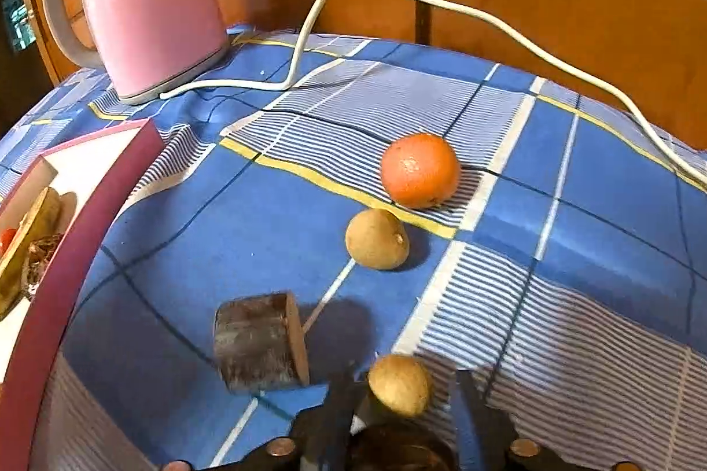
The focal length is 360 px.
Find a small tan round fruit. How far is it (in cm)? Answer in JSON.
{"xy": [375, 237], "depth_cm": 14.4}
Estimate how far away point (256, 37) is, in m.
0.313
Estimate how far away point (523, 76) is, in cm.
25.0
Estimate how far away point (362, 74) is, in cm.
25.5
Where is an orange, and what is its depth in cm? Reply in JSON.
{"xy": [420, 169], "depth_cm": 15.4}
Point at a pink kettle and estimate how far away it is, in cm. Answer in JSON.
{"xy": [150, 49], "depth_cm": 22.0}
